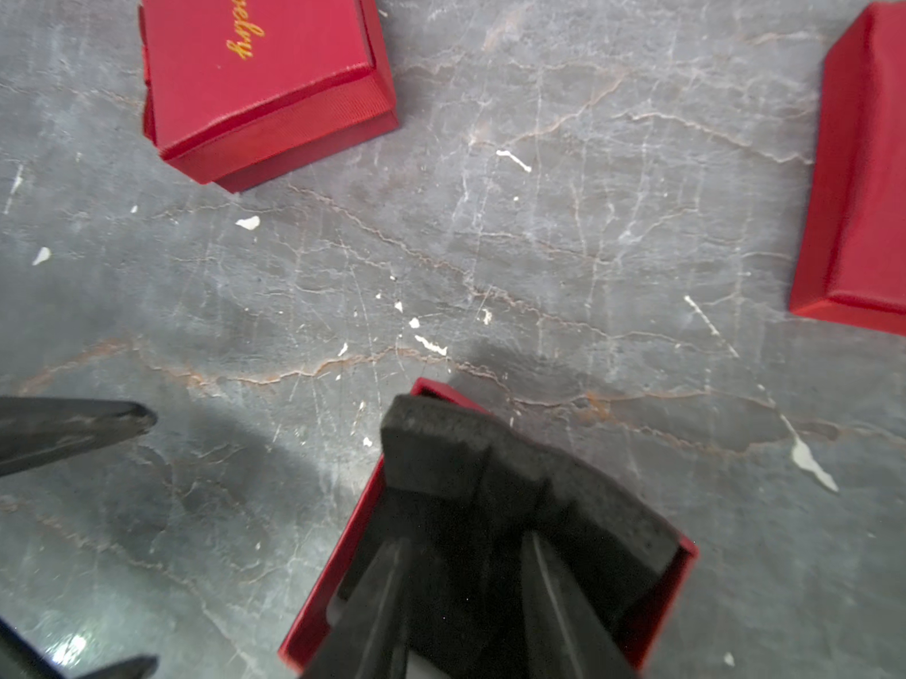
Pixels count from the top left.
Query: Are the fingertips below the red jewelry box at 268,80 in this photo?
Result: Yes.
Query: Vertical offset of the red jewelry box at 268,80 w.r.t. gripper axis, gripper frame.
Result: 101 mm up.
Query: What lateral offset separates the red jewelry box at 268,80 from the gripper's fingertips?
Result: 69 mm to the left.
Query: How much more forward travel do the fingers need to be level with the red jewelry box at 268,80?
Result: 90 mm.
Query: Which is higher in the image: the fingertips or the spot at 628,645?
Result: The fingertips.
